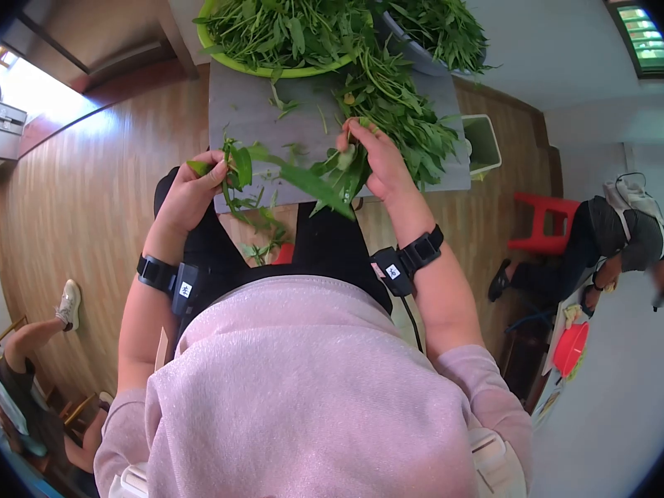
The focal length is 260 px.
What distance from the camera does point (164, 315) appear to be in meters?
0.26

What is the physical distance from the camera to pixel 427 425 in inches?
6.16

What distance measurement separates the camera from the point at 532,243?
1.11 meters

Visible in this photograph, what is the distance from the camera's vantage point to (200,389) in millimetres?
151

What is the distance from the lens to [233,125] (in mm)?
402

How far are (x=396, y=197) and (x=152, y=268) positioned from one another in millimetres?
330

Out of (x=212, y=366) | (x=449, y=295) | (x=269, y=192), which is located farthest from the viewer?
(x=269, y=192)

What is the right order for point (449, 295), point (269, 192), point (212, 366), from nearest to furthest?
1. point (212, 366)
2. point (449, 295)
3. point (269, 192)

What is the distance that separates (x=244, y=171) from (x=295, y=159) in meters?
0.24

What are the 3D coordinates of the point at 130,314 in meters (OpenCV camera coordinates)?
(-0.254, 0.084, 0.240)

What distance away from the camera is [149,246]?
0.857ft

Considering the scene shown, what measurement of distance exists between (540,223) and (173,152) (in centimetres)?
183.6

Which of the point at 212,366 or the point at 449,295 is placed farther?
the point at 449,295

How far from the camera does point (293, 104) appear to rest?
1.361ft

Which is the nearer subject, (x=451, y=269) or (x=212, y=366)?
(x=212, y=366)

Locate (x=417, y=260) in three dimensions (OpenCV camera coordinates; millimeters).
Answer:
(113, 16, 327)

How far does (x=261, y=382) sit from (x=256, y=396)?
0.042 feet

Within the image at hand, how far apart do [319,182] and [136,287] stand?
263 mm

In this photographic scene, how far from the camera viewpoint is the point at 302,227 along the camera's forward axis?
1.699 feet

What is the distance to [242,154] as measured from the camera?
220 millimetres

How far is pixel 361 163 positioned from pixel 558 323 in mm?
1343

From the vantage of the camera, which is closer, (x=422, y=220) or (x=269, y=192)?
(x=422, y=220)

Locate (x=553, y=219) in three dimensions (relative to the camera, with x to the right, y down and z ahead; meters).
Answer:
(1.218, -0.156, 1.002)
